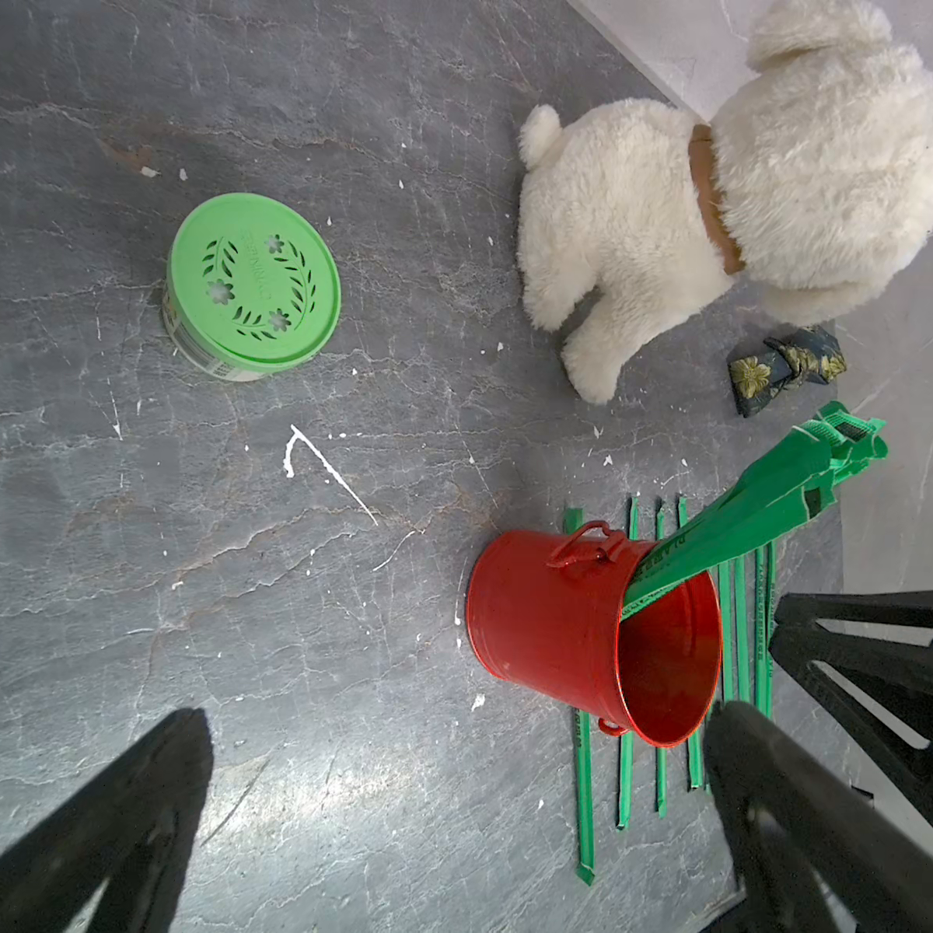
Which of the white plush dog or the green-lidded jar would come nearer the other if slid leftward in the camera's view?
the white plush dog
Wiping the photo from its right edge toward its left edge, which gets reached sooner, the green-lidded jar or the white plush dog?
the white plush dog
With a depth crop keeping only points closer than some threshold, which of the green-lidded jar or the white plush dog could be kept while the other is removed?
the green-lidded jar
